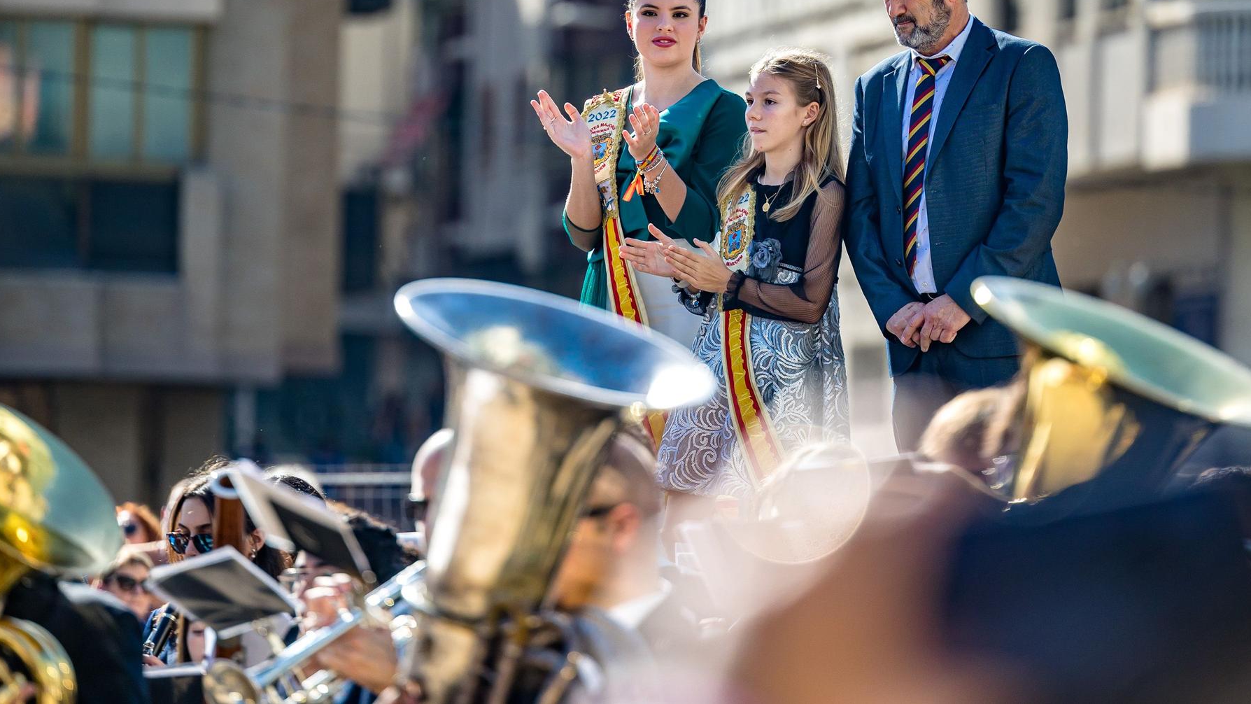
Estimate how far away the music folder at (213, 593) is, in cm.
992.3
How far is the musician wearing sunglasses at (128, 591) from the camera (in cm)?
1534.2
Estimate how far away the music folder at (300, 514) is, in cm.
945.3
